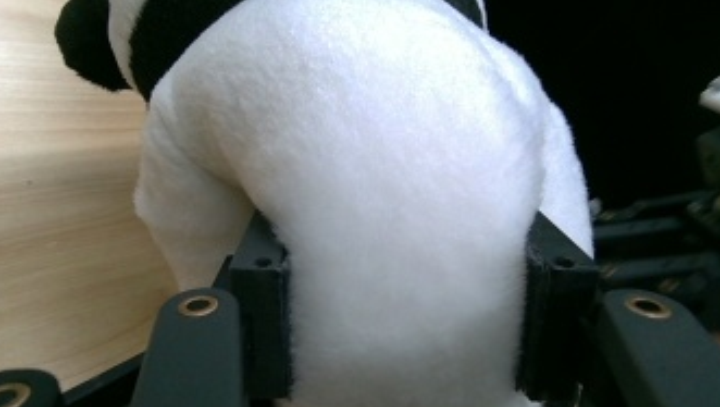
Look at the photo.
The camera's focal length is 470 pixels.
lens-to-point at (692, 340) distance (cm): 6.2
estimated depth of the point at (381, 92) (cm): 8.2
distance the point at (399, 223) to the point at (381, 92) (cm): 2.3
